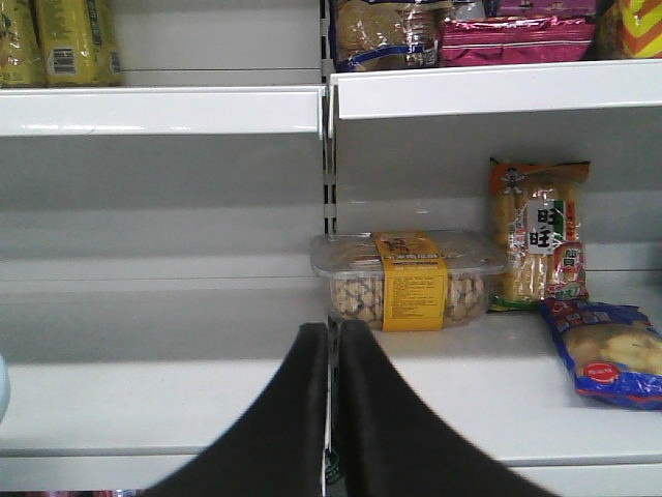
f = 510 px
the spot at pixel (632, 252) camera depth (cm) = 75.8
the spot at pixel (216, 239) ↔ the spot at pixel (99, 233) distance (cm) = 16.9
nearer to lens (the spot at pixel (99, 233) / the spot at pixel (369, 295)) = spot at pixel (369, 295)
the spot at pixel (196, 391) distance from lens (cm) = 52.7
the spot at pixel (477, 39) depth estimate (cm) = 42.9
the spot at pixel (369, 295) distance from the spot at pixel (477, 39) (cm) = 31.2
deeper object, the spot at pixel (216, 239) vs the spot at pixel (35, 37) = spot at pixel (216, 239)
